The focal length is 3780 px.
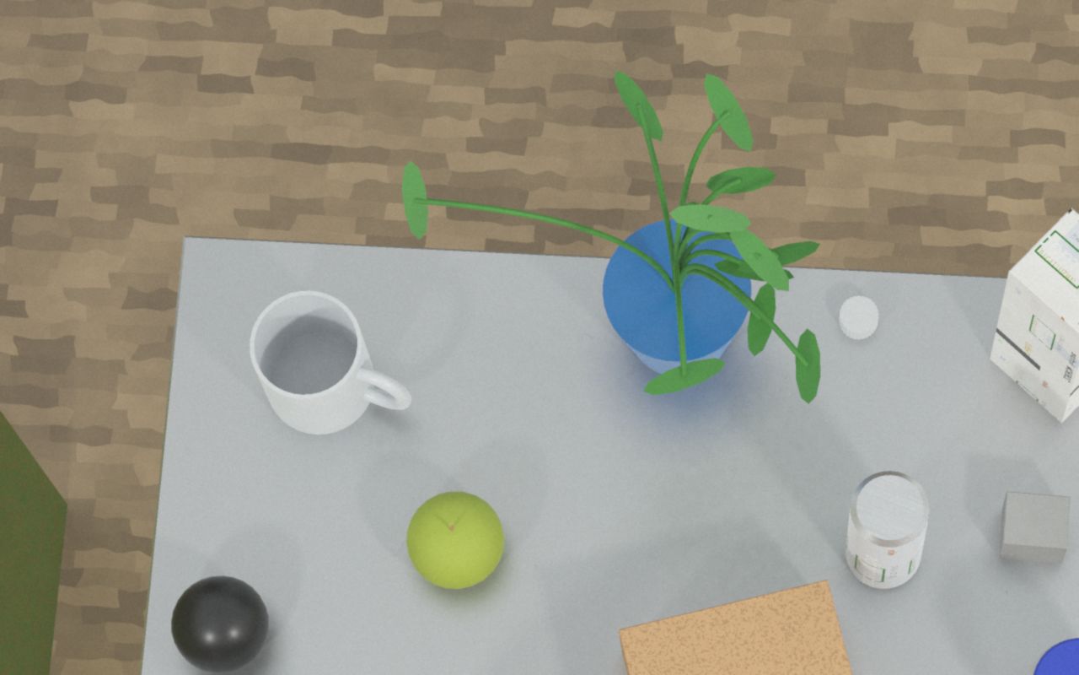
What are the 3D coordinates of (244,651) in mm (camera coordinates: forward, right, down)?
(2621, -204, 218)

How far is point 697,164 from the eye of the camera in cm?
372.0

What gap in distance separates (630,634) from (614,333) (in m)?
0.252

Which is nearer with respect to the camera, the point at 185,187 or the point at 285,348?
the point at 285,348

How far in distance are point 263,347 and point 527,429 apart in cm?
19.8

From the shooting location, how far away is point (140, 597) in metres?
3.625

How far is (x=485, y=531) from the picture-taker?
103.55 inches

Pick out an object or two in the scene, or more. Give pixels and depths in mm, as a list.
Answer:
- can (886,529): 2536 mm
- ball (220,624): 2610 mm

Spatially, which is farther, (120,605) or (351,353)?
(120,605)

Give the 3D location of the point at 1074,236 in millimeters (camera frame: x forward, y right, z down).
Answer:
(2508, 355, -67)

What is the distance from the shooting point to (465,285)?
8.993 ft

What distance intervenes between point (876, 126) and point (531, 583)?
1.163 m

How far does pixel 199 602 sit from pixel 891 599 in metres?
0.485

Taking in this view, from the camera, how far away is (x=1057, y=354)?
256.5 cm

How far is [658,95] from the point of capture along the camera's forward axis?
3.742 m

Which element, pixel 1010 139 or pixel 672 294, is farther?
pixel 1010 139

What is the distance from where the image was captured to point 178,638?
262.5 centimetres

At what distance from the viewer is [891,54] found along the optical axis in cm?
374.2
